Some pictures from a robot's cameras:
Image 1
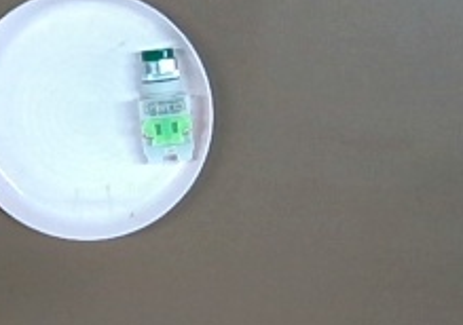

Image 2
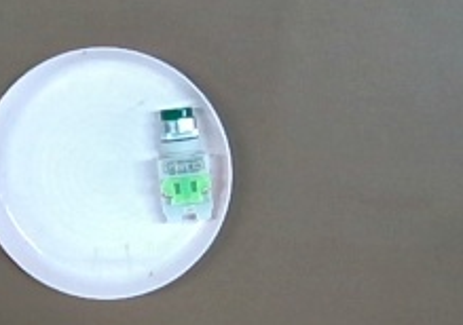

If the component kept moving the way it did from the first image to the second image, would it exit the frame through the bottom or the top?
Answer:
the bottom
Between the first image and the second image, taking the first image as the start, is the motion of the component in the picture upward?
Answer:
no
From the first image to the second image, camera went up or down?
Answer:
up
